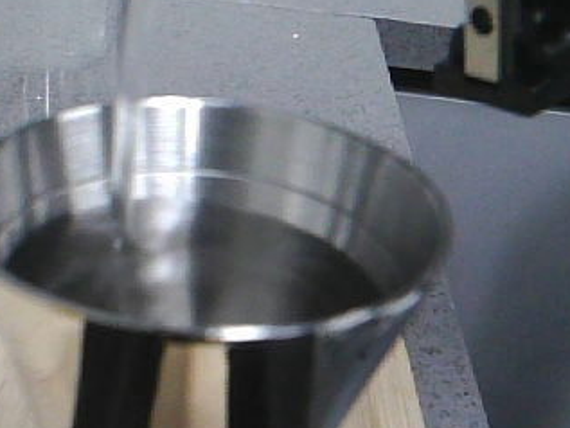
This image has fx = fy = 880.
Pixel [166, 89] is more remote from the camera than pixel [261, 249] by 458 mm.
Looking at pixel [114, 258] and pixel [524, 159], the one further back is pixel [524, 159].
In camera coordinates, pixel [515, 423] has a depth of 1003 mm.
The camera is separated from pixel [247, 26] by 695 mm.
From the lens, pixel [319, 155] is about 104 mm away.
